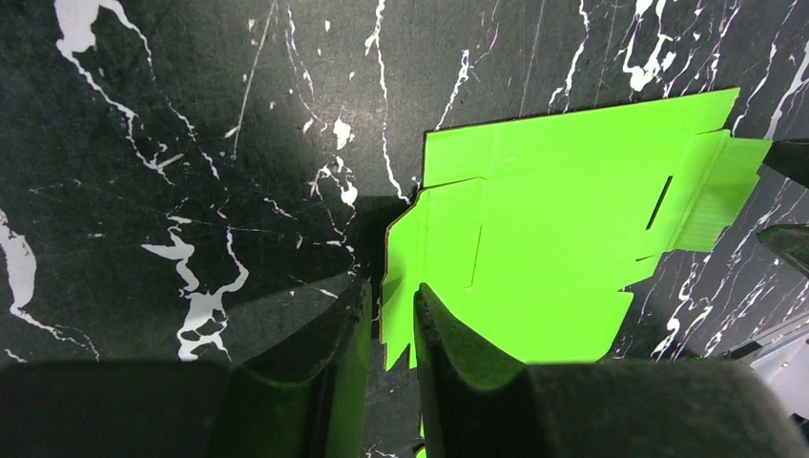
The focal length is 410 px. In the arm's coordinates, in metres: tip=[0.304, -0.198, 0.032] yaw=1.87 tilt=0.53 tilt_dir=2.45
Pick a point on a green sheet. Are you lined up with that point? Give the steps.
Green sheet: pixel (563, 196)
Spot straight below the gripper: (380, 268)
Offset right in the picture ≈ 0.093 m
Offset up in the picture ≈ 0.007 m
Picture right, in the arm's axes = (cos(yaw), sin(yaw)) = (cos(1.87), sin(1.87)) = (-0.295, 0.956)
Picture up, in the arm's axes = (-sin(yaw), cos(yaw)) = (-0.956, -0.295)
Move = offset right × picture right + offset up × picture up = 0.093 × (-0.295, 0.956) + 0.007 × (-0.956, -0.295) = (-0.034, 0.087) m
Goal = tip + move = (0.304, -0.198) + (-0.034, 0.087) = (0.270, -0.111) m
Length of the move = √((-0.034)² + 0.087²) = 0.093 m
Lined up (within 0.02 m)? 0.093 ≥ 0.02, so no
